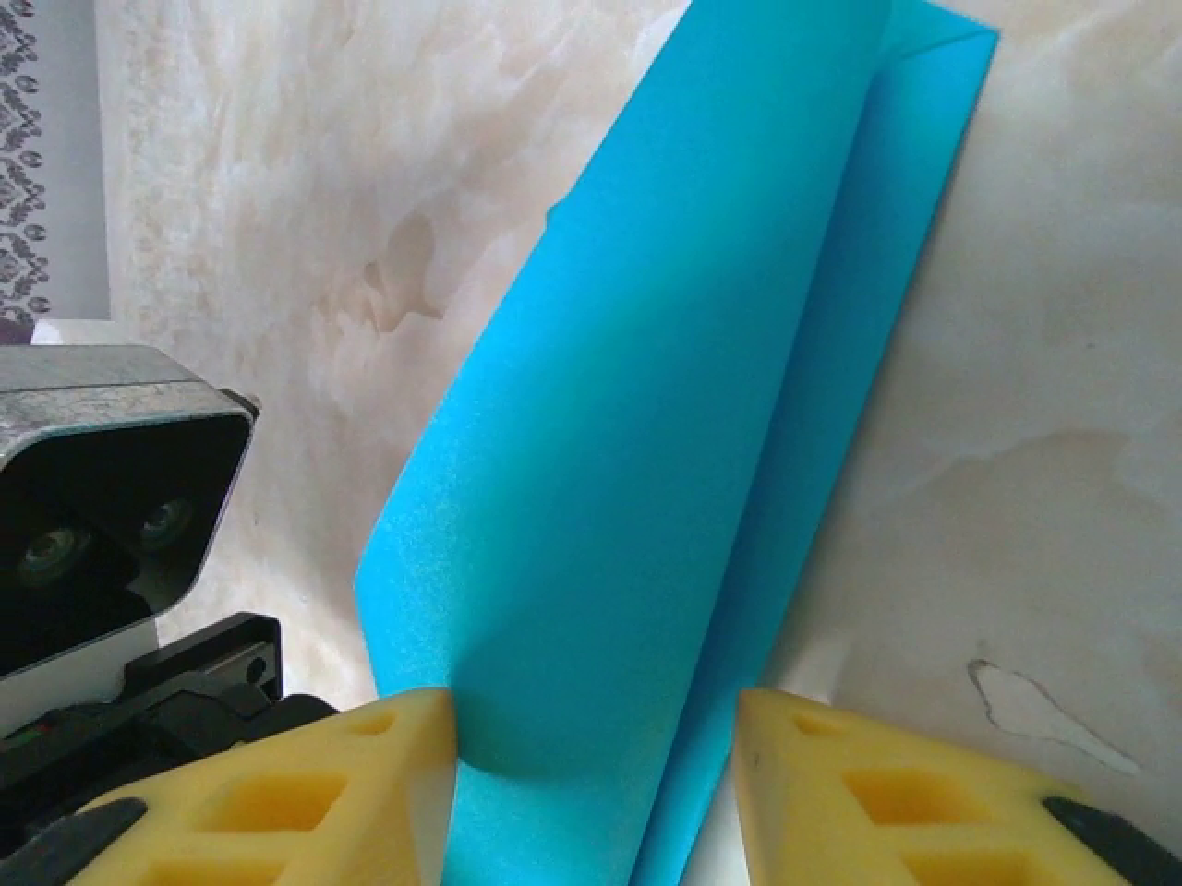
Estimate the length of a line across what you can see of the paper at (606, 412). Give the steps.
Real size ≈ 4.9 cm
Edge pixels: (469, 358), (827, 499)
Size in pixels = √((827 − 469)² + (499 − 358)²) = 385 px
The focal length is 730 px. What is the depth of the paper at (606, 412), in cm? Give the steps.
Depth = focal length × real size ÷ size in pixels = 730 × 4.9 ÷ 385 = 9.3 cm
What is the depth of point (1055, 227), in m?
0.07
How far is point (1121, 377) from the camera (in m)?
0.07
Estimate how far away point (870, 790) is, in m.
0.07
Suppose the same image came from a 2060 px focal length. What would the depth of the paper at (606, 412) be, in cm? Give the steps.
Depth = focal length × real size ÷ size in pixels = 2060 × 4.9 ÷ 385 = 26.2 cm
